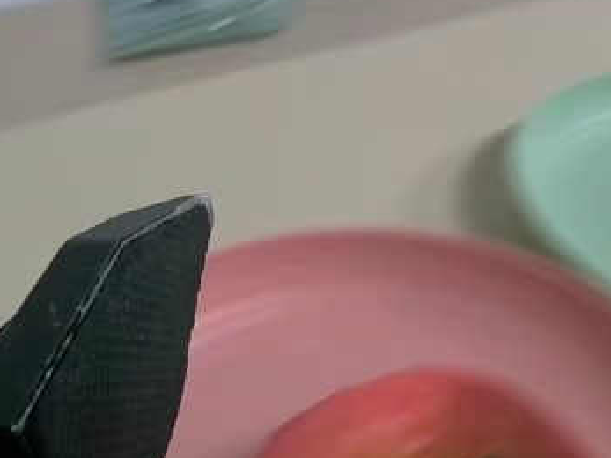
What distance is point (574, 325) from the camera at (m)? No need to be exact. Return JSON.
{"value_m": 0.20}
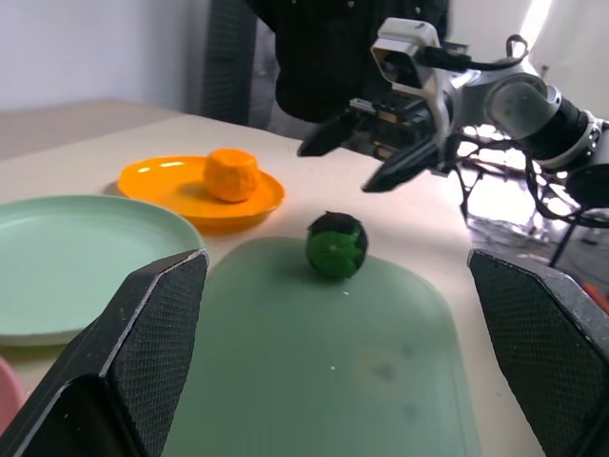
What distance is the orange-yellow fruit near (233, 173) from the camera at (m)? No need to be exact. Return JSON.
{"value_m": 0.43}
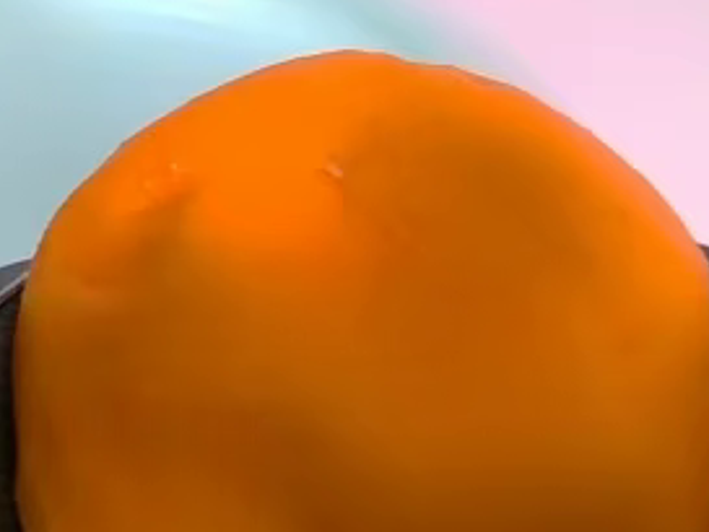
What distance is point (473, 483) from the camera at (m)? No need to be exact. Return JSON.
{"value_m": 0.07}
